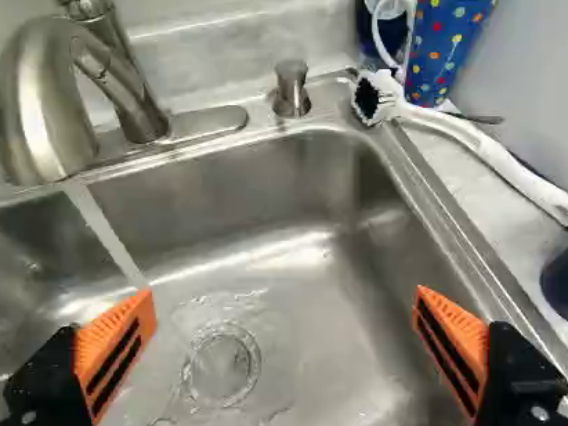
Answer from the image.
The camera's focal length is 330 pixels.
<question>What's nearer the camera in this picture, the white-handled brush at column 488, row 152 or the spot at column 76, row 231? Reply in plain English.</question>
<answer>Looks like the white-handled brush at column 488, row 152.</answer>
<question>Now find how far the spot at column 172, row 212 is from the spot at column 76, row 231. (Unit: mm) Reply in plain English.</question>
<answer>Just about 124 mm.</answer>
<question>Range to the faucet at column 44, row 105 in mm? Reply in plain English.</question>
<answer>173 mm or so.</answer>
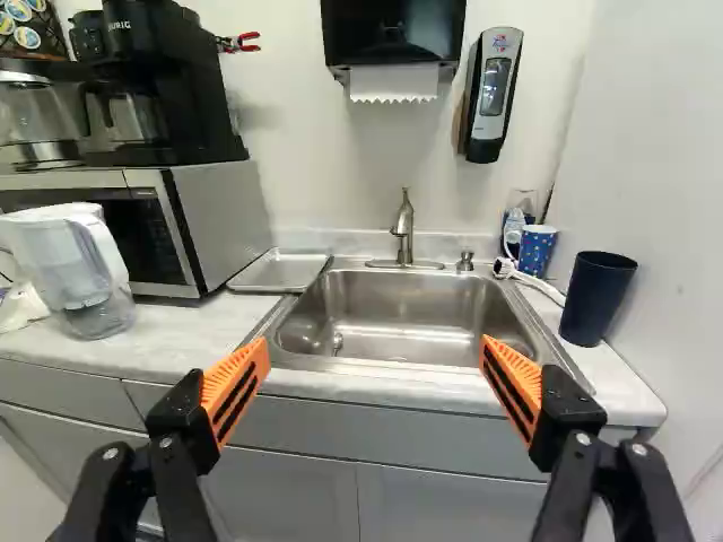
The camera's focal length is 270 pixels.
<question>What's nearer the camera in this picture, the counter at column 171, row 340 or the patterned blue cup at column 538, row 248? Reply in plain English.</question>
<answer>Looks like the counter.</answer>
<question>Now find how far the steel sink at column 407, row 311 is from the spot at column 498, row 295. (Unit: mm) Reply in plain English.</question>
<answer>Just about 278 mm.</answer>
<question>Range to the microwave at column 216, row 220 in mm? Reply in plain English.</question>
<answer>676 mm or so.</answer>
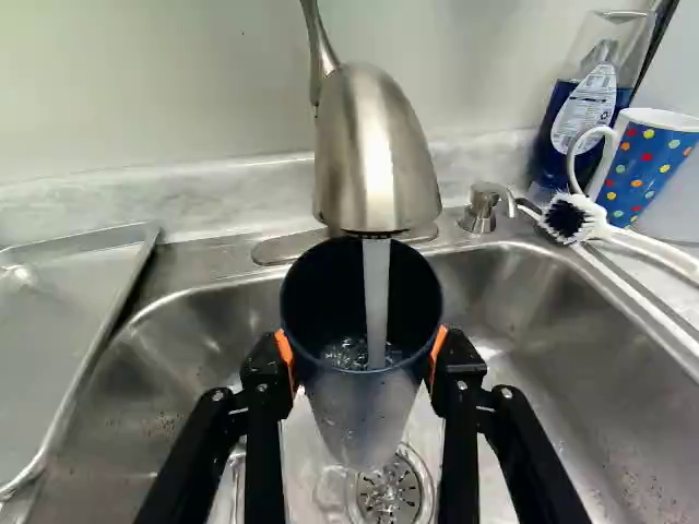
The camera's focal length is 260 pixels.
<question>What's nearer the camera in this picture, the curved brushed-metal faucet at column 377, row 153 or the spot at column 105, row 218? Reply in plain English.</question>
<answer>Looks like the curved brushed-metal faucet at column 377, row 153.</answer>
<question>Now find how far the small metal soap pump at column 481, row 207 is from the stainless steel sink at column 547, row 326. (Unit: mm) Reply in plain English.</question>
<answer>Just about 191 mm.</answer>
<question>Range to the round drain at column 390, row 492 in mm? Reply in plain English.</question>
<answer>330 mm or so.</answer>
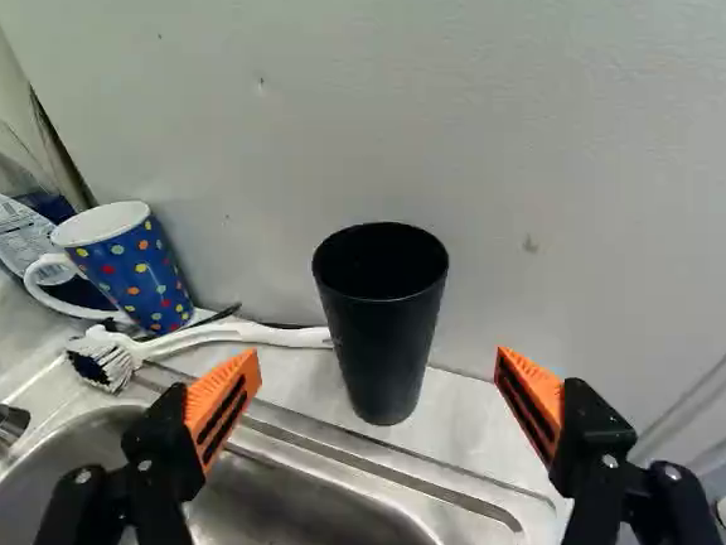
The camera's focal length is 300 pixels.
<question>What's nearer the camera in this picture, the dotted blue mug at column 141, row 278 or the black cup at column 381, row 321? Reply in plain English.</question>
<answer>Looks like the black cup.</answer>
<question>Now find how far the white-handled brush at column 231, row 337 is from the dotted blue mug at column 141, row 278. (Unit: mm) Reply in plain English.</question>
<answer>Just about 110 mm.</answer>
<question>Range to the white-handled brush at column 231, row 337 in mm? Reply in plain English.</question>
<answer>351 mm or so.</answer>
